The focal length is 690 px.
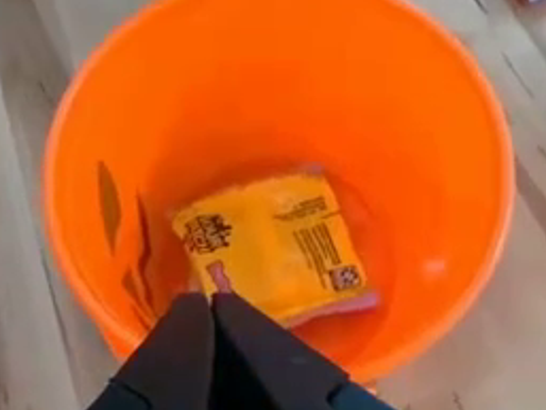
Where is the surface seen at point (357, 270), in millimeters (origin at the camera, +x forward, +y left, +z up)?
(311, -35, -29)

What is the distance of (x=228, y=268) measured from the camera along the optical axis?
1.003 ft

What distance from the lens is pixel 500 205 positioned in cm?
21.3

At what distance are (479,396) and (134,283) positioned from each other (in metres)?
0.15

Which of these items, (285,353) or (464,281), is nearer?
(285,353)

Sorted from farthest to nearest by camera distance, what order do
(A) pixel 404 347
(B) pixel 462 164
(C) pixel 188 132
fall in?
(C) pixel 188 132, (B) pixel 462 164, (A) pixel 404 347

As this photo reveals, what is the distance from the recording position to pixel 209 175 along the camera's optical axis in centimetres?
32.7

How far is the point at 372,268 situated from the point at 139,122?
4.85 inches

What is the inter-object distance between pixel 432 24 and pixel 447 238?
71 mm

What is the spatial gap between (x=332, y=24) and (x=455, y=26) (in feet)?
0.45

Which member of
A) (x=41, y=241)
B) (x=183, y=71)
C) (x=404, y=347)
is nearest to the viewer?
(x=404, y=347)

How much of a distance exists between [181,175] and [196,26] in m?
0.08

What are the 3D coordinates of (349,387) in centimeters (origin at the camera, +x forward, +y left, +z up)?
(7.6, -0.8, -1.9)

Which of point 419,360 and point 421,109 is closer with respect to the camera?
point 421,109

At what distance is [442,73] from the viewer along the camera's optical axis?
242 mm

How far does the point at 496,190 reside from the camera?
0.711 ft

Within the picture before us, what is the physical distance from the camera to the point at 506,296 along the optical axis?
1.045 feet

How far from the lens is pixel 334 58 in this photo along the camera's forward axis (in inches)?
10.74

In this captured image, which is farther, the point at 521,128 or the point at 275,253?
the point at 521,128

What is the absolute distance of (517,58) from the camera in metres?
0.36

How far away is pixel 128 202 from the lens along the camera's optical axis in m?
0.28

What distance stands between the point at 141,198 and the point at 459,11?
0.644 ft

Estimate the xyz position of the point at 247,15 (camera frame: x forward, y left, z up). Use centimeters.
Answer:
(26.1, 1.0, 7.1)
